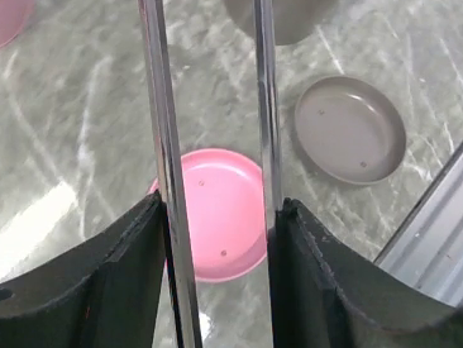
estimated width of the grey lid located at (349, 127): 114 mm
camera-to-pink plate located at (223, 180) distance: 443 mm
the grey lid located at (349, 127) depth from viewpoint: 486 mm
